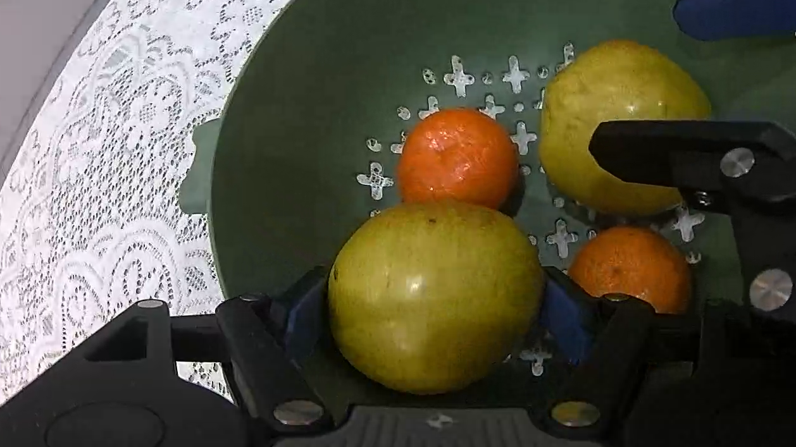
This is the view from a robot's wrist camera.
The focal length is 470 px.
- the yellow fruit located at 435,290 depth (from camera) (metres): 0.121
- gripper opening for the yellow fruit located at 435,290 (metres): 0.062
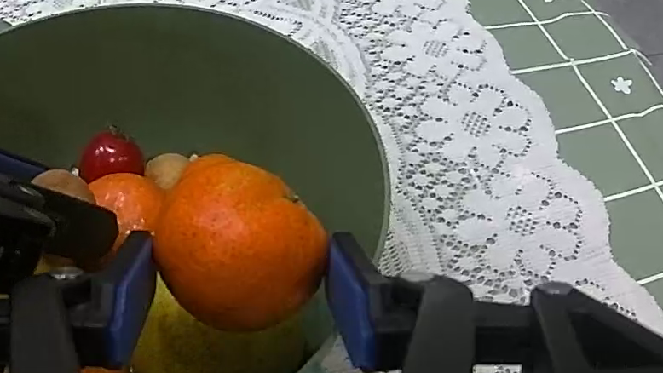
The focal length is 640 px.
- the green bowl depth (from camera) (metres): 0.282
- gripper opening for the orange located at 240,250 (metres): 0.040
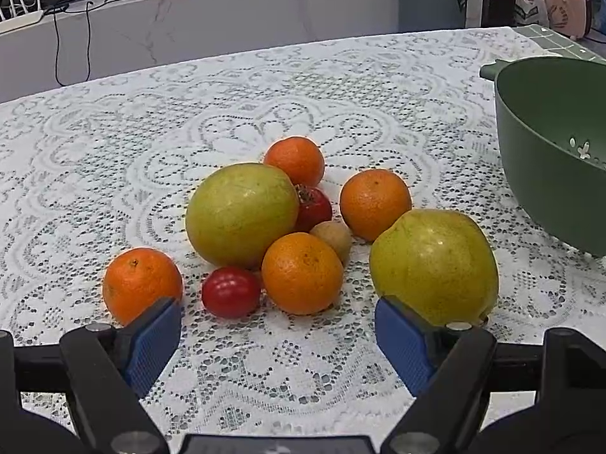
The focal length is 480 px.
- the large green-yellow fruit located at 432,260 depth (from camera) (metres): 0.218
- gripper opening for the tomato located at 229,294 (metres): 0.033
